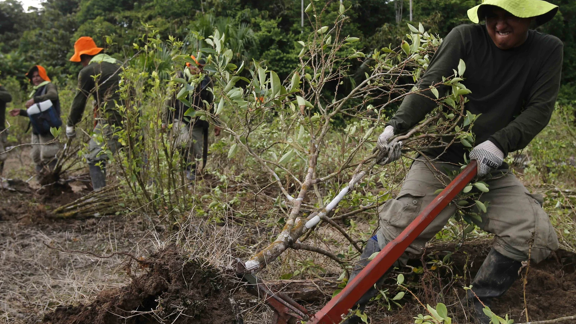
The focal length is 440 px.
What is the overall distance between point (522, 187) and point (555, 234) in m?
0.28

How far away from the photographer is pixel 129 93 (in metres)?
3.52

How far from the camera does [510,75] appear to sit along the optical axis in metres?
2.27

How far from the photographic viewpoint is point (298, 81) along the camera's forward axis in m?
1.95

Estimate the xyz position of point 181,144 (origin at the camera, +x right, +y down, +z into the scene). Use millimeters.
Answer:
(-873, -141, 3604)

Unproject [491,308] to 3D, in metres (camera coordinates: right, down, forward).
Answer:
(1.17, 0.84, 2.60)

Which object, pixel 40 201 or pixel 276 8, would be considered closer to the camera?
pixel 40 201

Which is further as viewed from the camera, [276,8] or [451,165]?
[276,8]

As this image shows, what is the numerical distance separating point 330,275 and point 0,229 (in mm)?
3276

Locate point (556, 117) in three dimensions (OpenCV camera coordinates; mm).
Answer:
(4282, -709, 7205)

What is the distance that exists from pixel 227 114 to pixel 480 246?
3.07m

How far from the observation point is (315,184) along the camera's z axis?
2.39m

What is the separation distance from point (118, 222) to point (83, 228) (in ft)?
1.14

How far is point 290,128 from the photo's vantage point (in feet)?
9.25

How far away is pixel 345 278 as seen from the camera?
7.51 ft

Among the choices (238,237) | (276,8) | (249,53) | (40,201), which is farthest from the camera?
(276,8)

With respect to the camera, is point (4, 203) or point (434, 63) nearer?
point (434, 63)

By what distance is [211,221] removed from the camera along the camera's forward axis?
299cm

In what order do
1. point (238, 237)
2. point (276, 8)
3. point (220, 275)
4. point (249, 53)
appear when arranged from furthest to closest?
point (276, 8) → point (249, 53) → point (238, 237) → point (220, 275)

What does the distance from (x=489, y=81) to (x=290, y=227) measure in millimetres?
1292

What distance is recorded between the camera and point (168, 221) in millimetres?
3498

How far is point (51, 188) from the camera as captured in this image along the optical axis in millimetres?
5260

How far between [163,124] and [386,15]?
21046 mm
